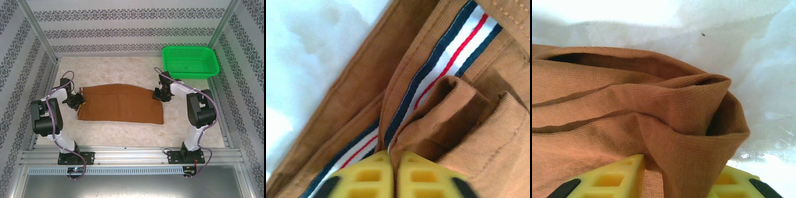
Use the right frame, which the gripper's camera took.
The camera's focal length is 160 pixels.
Input: How far does the spot at (601, 80) lie from the point of view of this shot?
A) 18 centimeters B) 39 centimeters C) 8 centimeters D) 86 centimeters
Output: C
Input: Camera-wise, the cloth @ (697, 119) or the spot at (623, 123), which is closer?
A) the cloth @ (697, 119) B) the spot at (623, 123)
Output: A
Input: whether the spot at (620, 191) is farther from the viewer than the spot at (627, 94)
A) Yes B) No
Output: B
